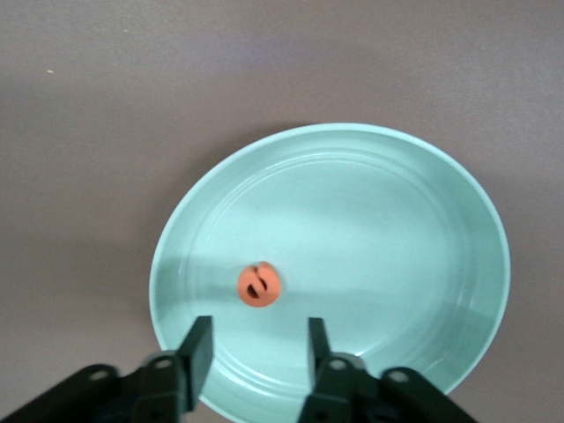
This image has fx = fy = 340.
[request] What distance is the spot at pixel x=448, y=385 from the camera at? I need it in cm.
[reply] The camera is 21.0 cm from the spot at pixel x=448, y=385.
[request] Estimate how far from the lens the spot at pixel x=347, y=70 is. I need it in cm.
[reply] 17.6 cm.
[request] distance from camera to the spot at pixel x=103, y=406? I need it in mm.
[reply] It's 101 mm away.
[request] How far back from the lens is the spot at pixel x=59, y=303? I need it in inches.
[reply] 8.3 in.
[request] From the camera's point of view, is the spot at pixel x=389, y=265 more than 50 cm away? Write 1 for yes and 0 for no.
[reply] 0
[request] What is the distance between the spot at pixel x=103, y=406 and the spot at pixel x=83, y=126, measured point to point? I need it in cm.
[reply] That's roughly 14.0 cm.
